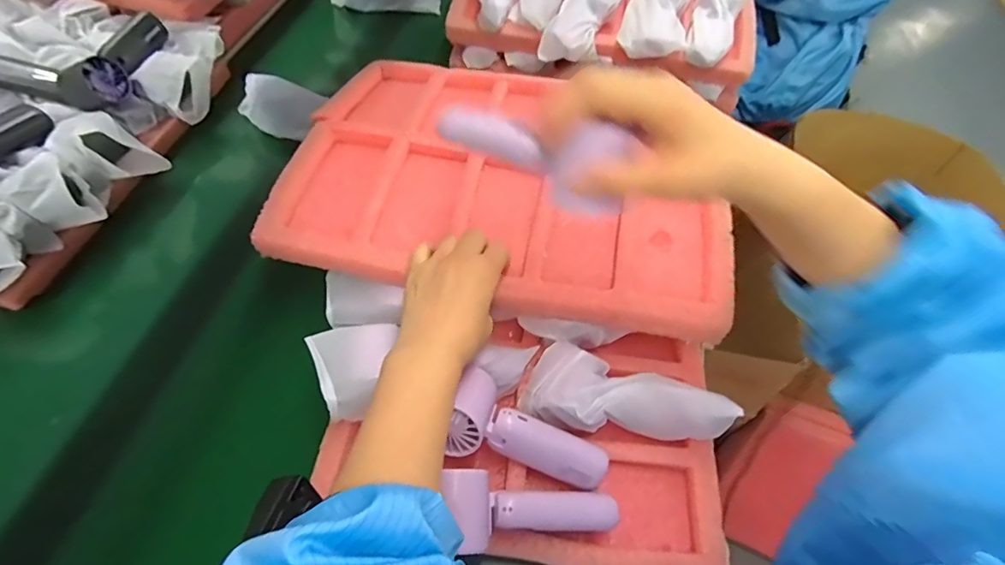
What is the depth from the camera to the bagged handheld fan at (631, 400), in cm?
42.1
